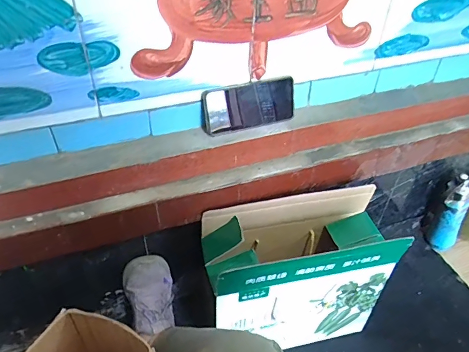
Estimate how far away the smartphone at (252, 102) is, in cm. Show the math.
Edge pixels: (202, 114), (293, 96)
Physical size across the line of sight ≈ 16.0 cm
Apparent size = sqrt((293 - 202)^2 + (114 - 96)^2) = 93 px
Focal length ≈ 410 px
Distance from the camera = focal length * physical size / apparent size = 410 * 16.0 / 93 = 70.5 cm
